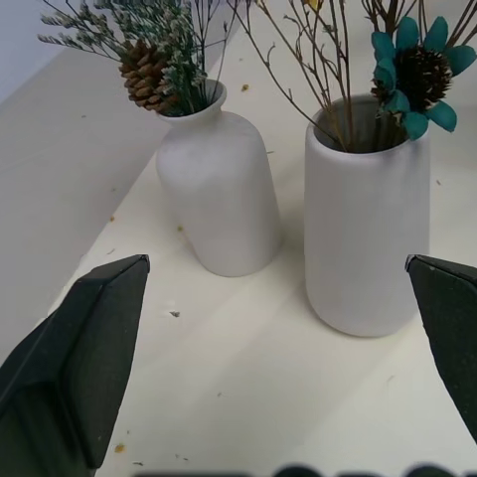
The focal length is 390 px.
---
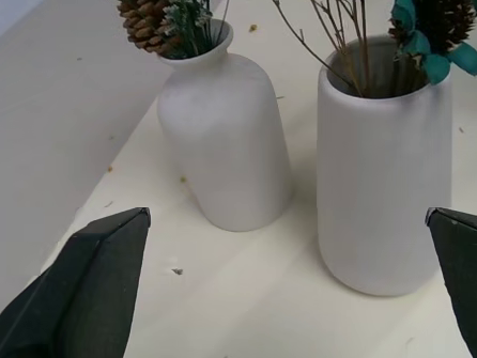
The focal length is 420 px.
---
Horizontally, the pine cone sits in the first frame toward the left.
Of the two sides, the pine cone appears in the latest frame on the left.
